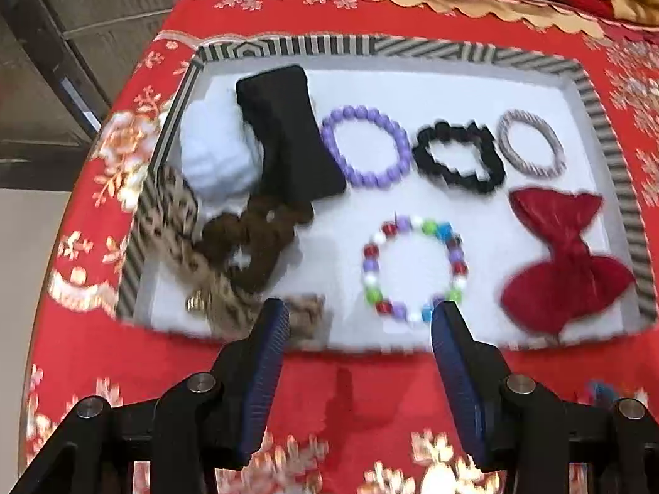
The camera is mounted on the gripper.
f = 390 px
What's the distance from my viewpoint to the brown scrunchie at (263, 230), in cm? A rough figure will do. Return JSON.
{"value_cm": 23}
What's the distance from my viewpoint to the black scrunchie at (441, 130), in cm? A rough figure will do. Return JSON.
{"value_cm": 27}
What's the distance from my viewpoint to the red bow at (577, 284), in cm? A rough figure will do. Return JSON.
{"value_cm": 21}
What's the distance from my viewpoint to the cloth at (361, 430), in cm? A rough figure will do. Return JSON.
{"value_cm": 20}
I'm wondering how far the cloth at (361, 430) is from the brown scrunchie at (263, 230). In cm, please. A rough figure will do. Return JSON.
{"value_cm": 13}
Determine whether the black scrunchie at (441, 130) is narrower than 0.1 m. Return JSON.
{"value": true}
